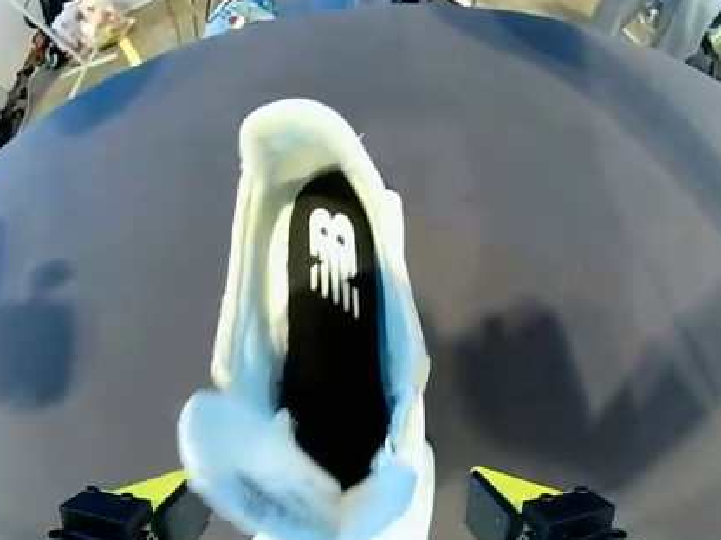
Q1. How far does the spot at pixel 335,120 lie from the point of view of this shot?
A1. Somewhere near 13.6 centimeters.

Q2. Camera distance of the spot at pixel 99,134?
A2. 28.3 centimeters from the camera.

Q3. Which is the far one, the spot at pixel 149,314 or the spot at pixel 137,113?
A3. The spot at pixel 137,113 is farther.

